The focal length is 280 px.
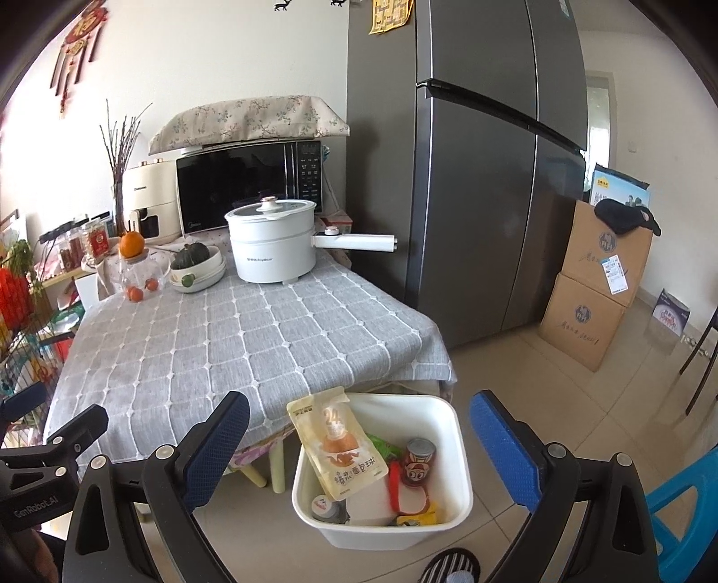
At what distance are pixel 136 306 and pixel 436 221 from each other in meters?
0.810

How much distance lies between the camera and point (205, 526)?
39.4cm

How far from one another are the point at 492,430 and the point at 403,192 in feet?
2.306

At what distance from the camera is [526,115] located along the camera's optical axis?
0.547m

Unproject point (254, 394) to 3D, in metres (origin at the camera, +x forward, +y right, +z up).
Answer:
(0.359, -0.150, -0.112)

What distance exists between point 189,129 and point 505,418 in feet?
2.856

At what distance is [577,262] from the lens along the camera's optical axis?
2.573 feet

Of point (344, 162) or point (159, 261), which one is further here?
point (344, 162)

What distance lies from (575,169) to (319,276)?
1062 mm

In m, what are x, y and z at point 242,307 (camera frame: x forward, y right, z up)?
(0.566, -0.259, 0.016)

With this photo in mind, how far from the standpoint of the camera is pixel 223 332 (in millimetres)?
486

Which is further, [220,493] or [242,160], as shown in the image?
[242,160]

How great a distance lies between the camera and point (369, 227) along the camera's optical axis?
0.934m

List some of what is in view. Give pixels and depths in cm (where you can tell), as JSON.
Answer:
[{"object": "yellow snack pouch", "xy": [341, 449], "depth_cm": 34.7}, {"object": "white trash bin", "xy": [449, 431], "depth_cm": 38.6}, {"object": "small bottle", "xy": [326, 507], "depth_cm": 30.3}, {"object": "blue stool", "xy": [687, 502]}, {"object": "red can", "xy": [420, 455], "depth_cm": 42.1}]

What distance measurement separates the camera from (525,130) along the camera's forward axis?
57.8 cm

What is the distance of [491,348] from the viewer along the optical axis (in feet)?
3.108

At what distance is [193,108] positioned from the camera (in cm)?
50.3

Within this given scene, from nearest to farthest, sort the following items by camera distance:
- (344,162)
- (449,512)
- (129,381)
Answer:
(449,512), (129,381), (344,162)
